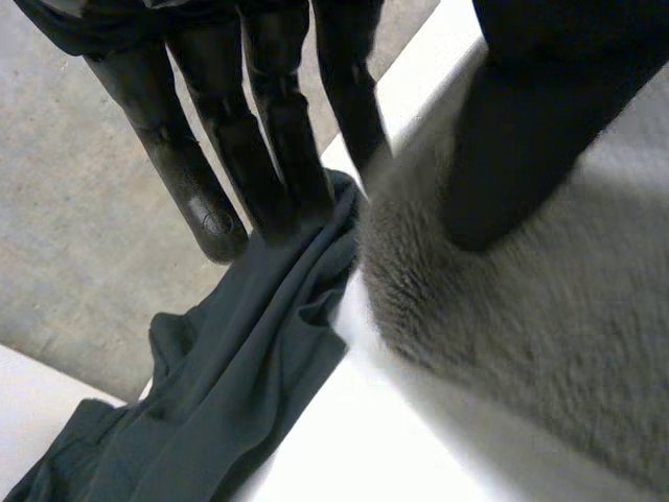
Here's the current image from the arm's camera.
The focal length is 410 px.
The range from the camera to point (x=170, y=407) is 0.27 meters.
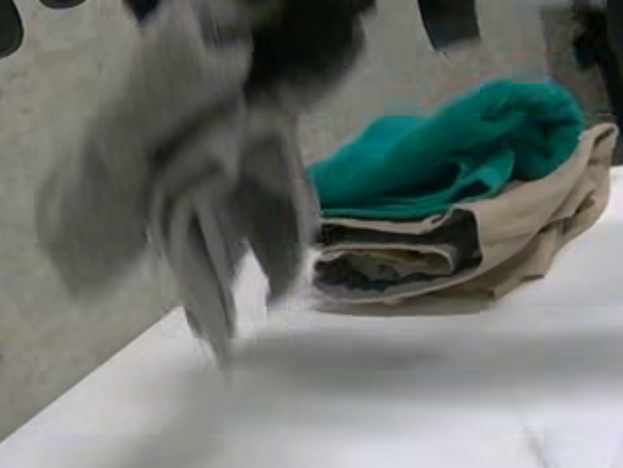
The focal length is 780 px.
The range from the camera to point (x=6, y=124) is 0.74 meters.
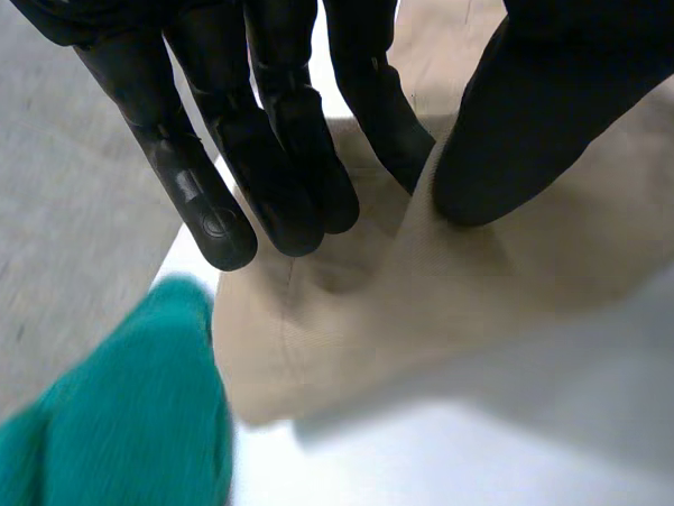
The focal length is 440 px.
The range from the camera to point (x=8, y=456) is 0.19 meters.
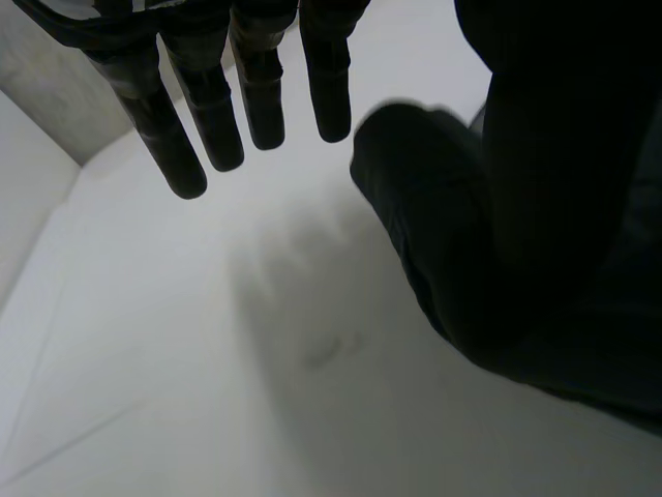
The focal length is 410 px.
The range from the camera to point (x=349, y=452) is 0.13 meters.
